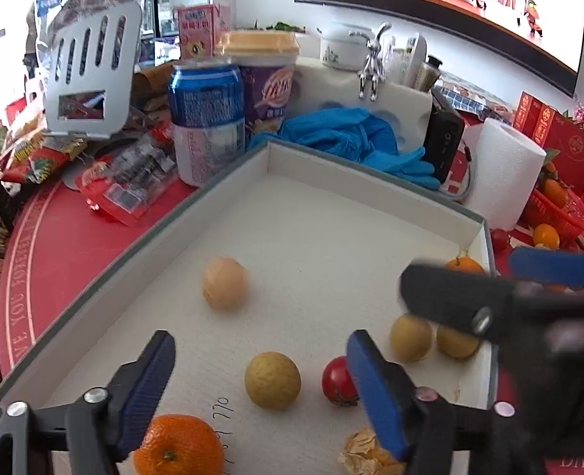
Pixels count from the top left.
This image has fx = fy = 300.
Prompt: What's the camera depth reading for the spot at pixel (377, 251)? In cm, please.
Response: 21.7 cm.

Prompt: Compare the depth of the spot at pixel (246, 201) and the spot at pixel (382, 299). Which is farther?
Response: The spot at pixel (246, 201).

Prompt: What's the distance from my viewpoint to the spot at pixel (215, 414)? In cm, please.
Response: 12.0 cm.

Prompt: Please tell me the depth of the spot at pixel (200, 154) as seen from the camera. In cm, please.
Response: 23.3 cm.

